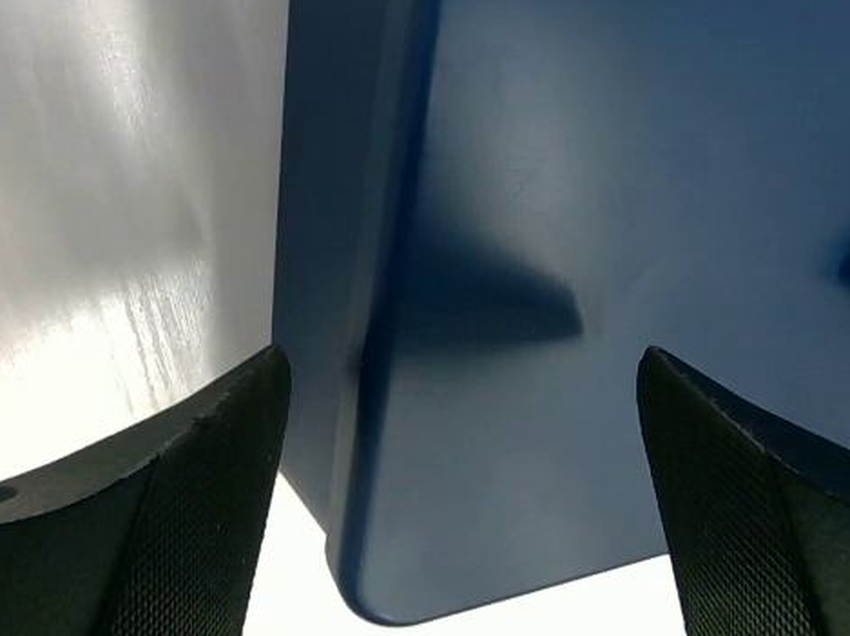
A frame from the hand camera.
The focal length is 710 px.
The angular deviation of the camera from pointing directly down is 41°.
